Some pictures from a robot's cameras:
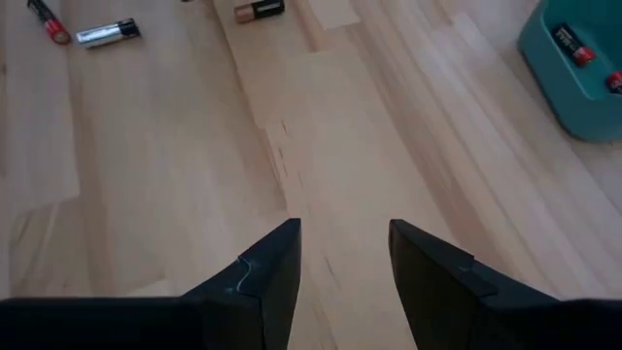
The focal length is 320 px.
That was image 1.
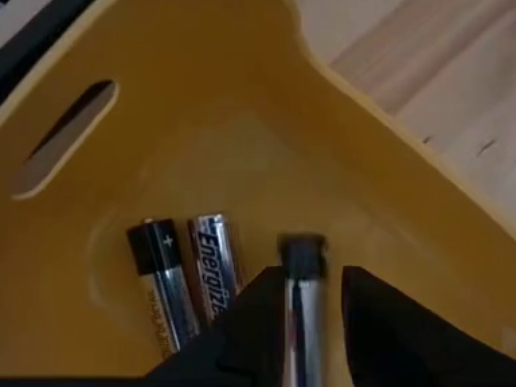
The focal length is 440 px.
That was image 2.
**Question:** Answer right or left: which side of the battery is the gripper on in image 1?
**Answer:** right

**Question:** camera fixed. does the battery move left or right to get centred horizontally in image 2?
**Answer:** right

